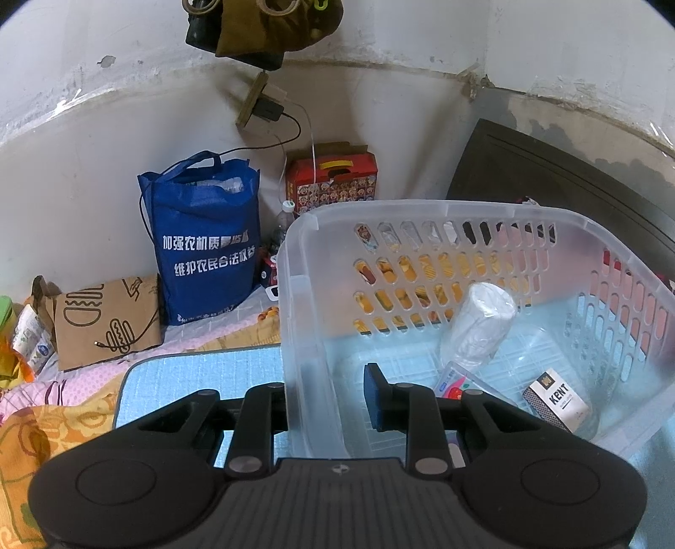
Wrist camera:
**Question:** Please determine how far apart the blue tote bag at x=206, y=240 and the red gift box at x=331, y=181 are. (Unit: cm)
**Answer:** 37.4 cm

**Question:** Looking at this photo, what's the depth of the red gift box at x=331, y=181 (cm)?
**Answer:** 79.4 cm

**Question:** Next: depth of the brown paper bag at x=105, y=321 minus depth of the light blue mat at x=202, y=380. (Unit: cm)
**Answer:** 36.4 cm

**Question:** How far is the blue tote bag at x=206, y=240 from where the picture was taken (cm)?
**Answer:** 59.4 cm

**Question:** Estimate the real-world distance between the light blue mat at x=202, y=380 and the surface at x=422, y=431. (Unit: cm)
**Answer:** 21.5 cm

**Question:** What's the depth of the dark headboard at x=561, y=177 in this frame (cm)?
**Answer:** 73.9 cm

**Question:** Does the camera see the surface at x=267, y=34 at a greater distance than the surface at x=474, y=137? True or false?
**Answer:** false

**Question:** Check if the surface at x=422, y=431 is closer to camera than the small card at x=453, y=380. True or false?
**Answer:** true

